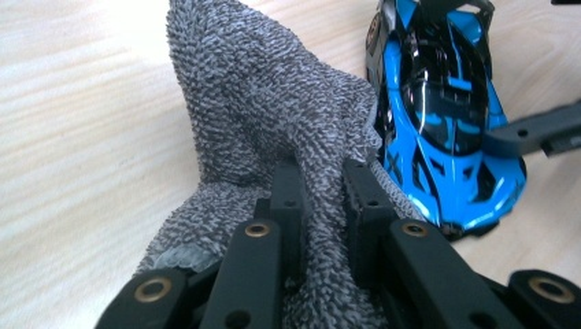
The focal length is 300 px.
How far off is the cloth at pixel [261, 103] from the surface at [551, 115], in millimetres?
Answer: about 106 millimetres
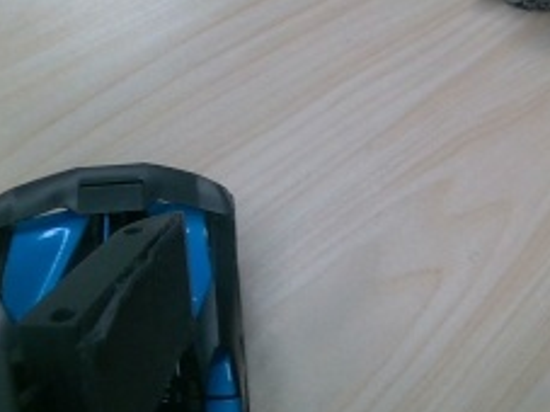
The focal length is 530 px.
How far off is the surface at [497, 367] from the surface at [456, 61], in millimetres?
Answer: about 128 millimetres
